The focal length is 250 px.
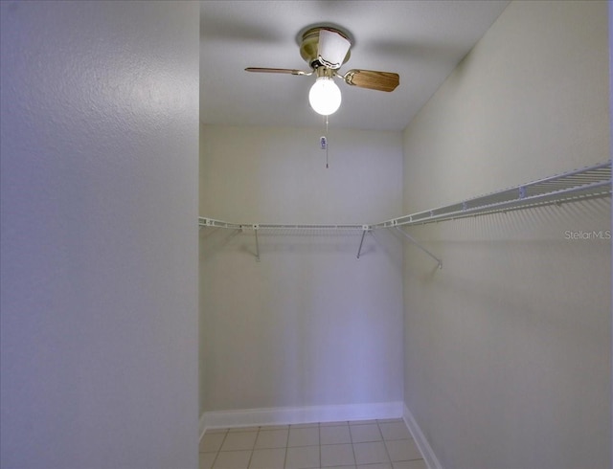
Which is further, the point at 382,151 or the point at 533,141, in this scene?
the point at 382,151

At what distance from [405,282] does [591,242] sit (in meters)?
1.55

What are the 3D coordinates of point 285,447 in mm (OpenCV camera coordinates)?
(-163, 1688, 1953)

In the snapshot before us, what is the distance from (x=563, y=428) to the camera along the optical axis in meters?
0.86

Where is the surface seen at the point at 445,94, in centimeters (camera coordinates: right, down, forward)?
(91, -92, 162)

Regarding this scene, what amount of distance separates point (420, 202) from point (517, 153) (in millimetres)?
915

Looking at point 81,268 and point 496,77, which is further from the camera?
point 496,77

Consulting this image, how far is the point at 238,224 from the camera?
2.09 metres

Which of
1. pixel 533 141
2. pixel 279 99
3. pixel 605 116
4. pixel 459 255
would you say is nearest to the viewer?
pixel 605 116

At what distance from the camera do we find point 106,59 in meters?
0.46

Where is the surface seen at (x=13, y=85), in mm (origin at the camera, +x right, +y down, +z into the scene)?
(-374, -190, 315)

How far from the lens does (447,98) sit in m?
1.60

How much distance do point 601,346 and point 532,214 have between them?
0.48 m

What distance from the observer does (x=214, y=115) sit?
2084 mm

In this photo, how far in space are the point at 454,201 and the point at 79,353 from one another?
1726 mm

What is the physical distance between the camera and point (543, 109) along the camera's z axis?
0.93 meters

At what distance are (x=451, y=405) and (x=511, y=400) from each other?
0.56 meters

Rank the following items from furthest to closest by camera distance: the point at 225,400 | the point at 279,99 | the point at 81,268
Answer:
the point at 225,400, the point at 279,99, the point at 81,268

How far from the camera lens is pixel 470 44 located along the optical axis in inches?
52.2

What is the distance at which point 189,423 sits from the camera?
79 cm

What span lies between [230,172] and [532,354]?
229 centimetres

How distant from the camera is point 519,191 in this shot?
0.76 m

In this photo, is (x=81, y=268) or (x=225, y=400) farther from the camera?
(x=225, y=400)
